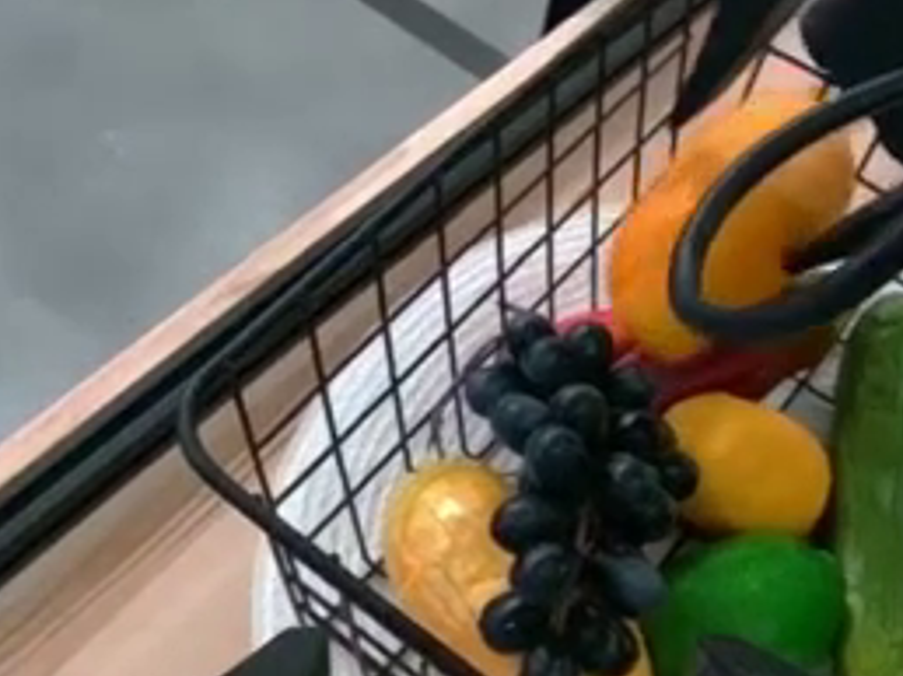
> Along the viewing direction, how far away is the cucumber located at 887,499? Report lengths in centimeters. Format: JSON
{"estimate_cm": 38.1}
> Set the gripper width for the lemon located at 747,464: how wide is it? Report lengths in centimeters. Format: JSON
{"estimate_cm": 4.6}
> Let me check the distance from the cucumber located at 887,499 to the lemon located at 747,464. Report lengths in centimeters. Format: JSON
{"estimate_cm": 5.3}
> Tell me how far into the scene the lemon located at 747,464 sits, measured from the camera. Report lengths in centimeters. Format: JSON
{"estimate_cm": 37.1}
